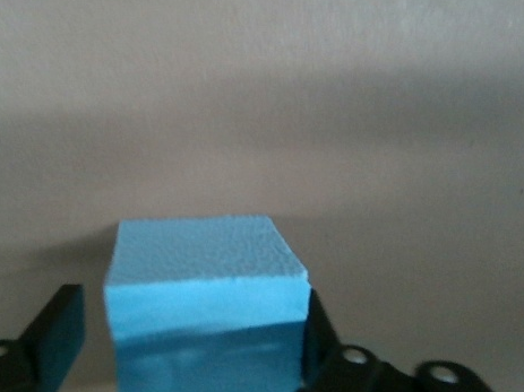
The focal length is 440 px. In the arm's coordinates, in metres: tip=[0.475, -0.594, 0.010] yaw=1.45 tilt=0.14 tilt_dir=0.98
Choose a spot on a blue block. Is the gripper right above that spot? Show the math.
Blue block: pixel (207, 308)
Where the gripper would land: (188, 320)
Offset right in the picture ≈ 0.004 m
Offset up in the picture ≈ 0.024 m
Picture right, in the arm's axes = (cos(yaw), sin(yaw)) = (cos(1.45), sin(1.45)) = (0.121, 0.993)
Picture up, in the arm's axes = (-sin(yaw), cos(yaw)) = (-0.993, 0.121)
Move = offset right · picture right + offset up · picture up = 0.004 · (0.121, 0.993) + 0.024 · (-0.993, 0.121) = (-0.023, 0.007) m
New position = tip + move = (0.475, -0.594) + (-0.023, 0.007) = (0.452, -0.587) m
Length of the move = √((-0.023)² + 0.007²) = 0.024 m
Lined up (within 0.02 m)? 0.024 ≥ 0.02, so no
